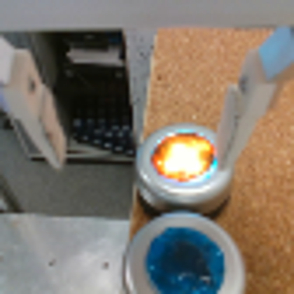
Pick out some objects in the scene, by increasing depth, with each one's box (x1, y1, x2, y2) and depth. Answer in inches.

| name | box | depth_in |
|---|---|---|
| silver metal can | [122, 214, 245, 294] | 8.1 |
| silver metal can | [136, 122, 234, 214] | 9.3 |

